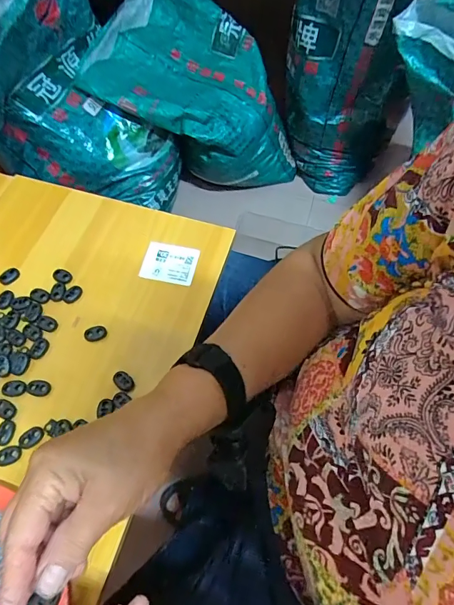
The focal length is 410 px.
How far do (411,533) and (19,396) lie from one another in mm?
335

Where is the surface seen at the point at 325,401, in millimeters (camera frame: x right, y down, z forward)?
(73, 73, 303)

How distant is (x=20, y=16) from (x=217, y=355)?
0.75 metres

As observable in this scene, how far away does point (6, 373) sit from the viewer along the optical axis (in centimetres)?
38.6

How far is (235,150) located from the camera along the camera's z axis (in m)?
0.98

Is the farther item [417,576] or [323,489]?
[323,489]

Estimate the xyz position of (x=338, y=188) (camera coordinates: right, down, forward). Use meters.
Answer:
(0.318, -0.326, 1.169)

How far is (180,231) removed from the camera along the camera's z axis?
0.48 meters

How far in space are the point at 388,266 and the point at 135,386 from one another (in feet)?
0.81

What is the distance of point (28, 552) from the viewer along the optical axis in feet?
0.72

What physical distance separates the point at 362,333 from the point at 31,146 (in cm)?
88.2

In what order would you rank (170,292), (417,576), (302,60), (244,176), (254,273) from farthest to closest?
(244,176) > (302,60) > (254,273) > (170,292) > (417,576)

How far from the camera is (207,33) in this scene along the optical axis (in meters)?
1.00

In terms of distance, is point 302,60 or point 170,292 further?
point 302,60

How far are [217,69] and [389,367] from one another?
0.99 meters

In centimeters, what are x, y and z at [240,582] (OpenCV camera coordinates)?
(1.4, 27.3, 40.0)

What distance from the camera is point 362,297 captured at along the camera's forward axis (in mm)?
297

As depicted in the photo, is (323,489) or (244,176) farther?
(244,176)

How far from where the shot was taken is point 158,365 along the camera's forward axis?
0.39 metres

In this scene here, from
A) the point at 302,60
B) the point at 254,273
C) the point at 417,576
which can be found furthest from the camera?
the point at 302,60

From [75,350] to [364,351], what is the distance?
28.1 cm

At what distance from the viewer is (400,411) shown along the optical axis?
21.7cm

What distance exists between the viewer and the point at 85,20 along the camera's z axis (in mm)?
881
